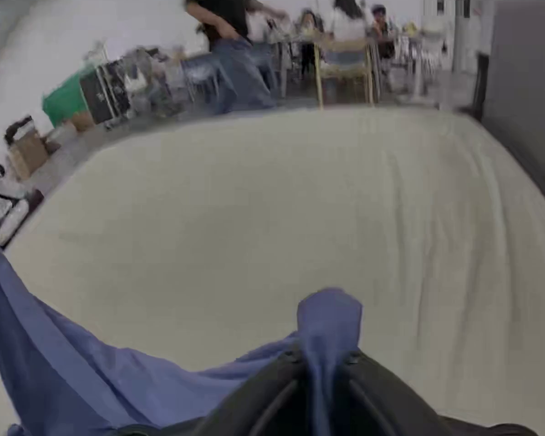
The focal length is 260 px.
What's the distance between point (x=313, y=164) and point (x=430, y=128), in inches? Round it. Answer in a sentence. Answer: distance from point (x=313, y=164) to point (x=430, y=128) is roughly 17 inches
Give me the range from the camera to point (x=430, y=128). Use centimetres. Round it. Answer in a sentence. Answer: In this image, the depth of point (x=430, y=128) is roughly 71 centimetres.
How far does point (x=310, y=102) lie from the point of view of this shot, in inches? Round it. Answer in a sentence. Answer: In camera coordinates, point (x=310, y=102) has a depth of 109 inches.
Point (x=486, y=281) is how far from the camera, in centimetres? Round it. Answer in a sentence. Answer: The distance from the camera to point (x=486, y=281) is 29 centimetres.
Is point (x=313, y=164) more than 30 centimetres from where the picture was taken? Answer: Yes
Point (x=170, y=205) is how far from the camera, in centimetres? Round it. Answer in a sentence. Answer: Point (x=170, y=205) has a depth from the camera of 64 centimetres.
